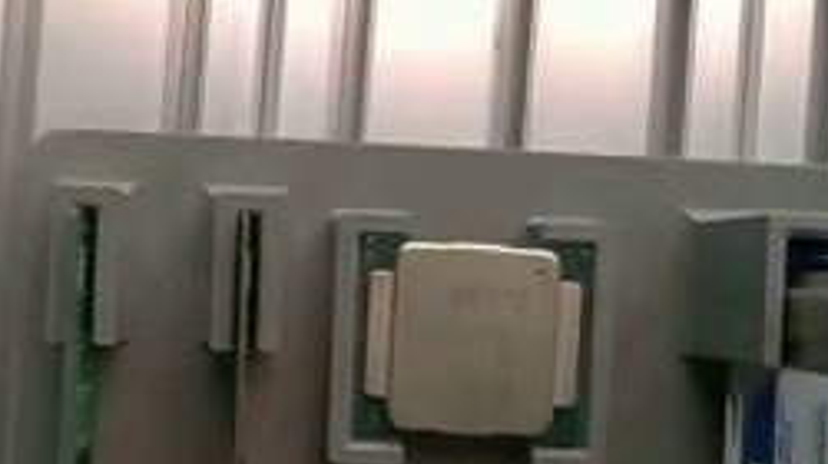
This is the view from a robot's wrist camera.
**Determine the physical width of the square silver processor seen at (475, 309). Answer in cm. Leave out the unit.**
4.0

